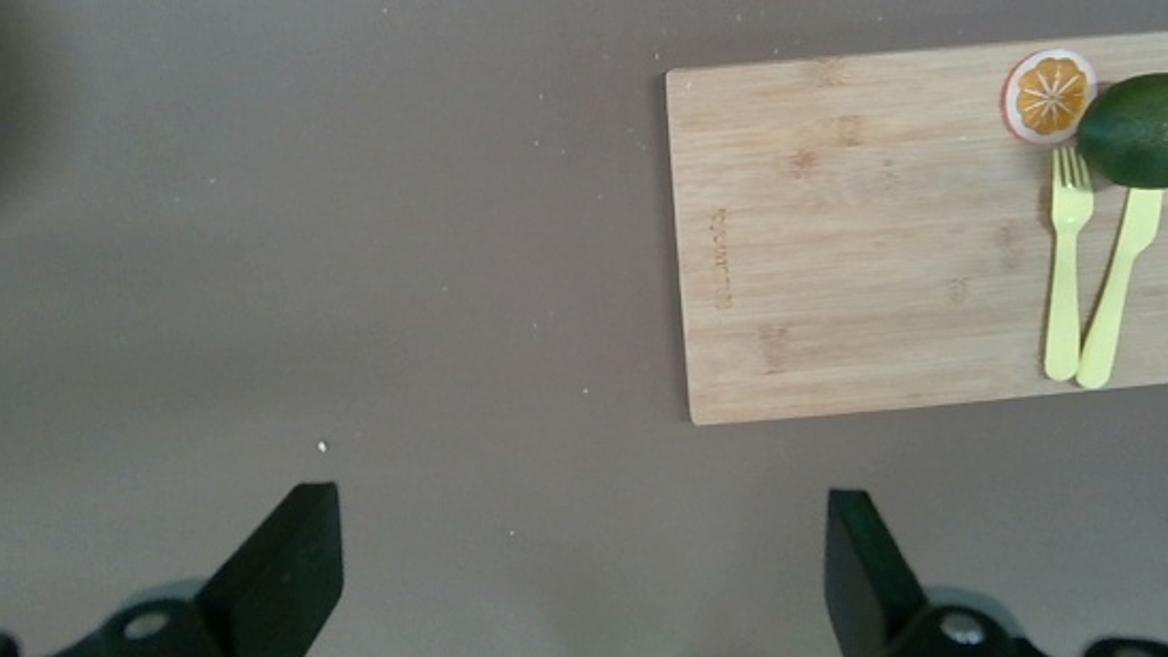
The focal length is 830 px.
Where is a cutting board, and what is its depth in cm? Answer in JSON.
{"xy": [861, 205], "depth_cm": 51.9}
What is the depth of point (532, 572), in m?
0.600
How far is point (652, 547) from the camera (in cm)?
59.6
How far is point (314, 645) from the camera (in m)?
0.614
